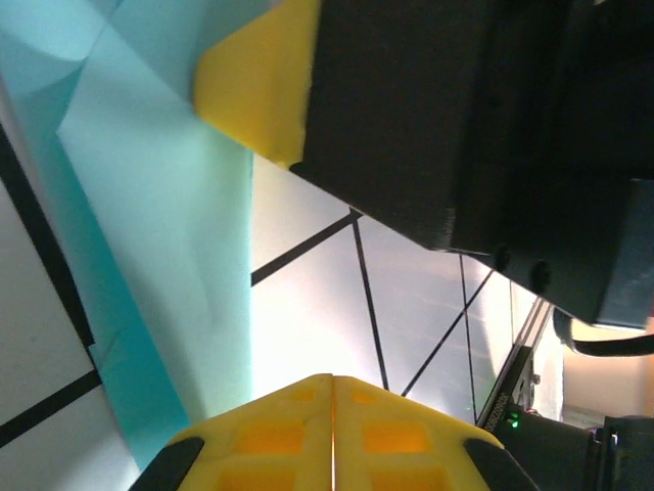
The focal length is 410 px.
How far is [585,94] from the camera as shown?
7.4cm

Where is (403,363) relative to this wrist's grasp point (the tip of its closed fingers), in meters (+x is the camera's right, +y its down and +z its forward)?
(0.037, 0.023, 0.106)

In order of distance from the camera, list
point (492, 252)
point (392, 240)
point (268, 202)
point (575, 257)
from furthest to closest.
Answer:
point (392, 240) > point (268, 202) > point (492, 252) > point (575, 257)

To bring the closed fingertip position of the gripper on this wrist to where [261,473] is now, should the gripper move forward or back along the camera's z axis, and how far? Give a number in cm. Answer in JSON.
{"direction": "back", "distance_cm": 3.4}

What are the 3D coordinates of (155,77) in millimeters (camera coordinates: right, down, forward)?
(-40, -40, 94)

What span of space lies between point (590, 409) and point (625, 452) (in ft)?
1.38

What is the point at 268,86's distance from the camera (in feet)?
0.27

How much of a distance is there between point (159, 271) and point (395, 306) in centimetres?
12.0

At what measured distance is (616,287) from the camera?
0.203 ft

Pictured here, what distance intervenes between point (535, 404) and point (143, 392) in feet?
1.58

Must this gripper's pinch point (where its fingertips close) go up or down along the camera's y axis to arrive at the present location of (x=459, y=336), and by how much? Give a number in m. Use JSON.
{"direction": "down", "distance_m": 0.022}

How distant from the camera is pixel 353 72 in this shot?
76mm

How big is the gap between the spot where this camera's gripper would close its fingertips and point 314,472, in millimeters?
38

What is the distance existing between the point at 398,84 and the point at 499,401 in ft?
1.06

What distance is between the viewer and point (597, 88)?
7.1 cm

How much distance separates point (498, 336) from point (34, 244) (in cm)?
32.6

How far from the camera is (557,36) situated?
0.259ft

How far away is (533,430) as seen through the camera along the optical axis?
305 millimetres

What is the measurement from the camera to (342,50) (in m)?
0.07

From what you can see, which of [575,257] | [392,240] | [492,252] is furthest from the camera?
[392,240]

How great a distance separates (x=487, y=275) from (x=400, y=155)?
24.2 centimetres

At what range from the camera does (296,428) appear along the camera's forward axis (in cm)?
7.1

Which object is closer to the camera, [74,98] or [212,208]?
[74,98]

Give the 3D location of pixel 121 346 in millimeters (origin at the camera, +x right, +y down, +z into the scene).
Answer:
(-47, 23, 92)

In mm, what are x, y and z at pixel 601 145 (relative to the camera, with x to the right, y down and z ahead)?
(47, -17, 68)

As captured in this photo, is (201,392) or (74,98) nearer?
(74,98)
